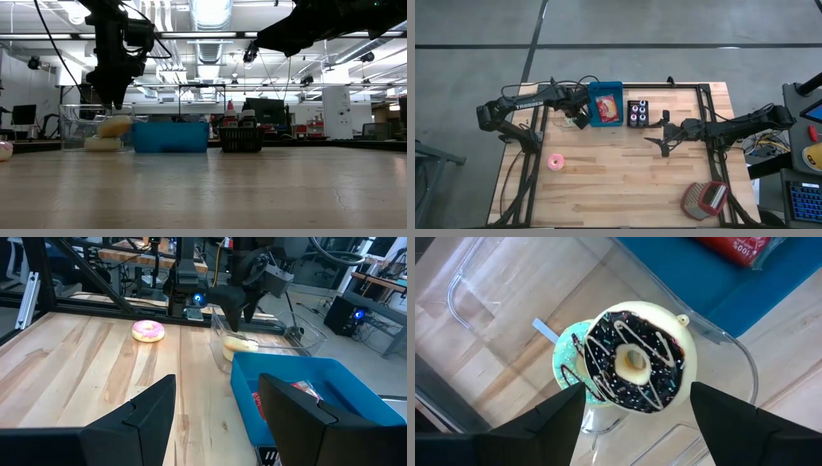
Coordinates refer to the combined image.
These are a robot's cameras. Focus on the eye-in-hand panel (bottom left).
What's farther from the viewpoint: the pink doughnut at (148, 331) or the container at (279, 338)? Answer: The container.
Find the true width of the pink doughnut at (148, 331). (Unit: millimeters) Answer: 81 millimeters.
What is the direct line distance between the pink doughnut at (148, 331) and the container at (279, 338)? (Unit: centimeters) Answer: 41.8 centimeters.
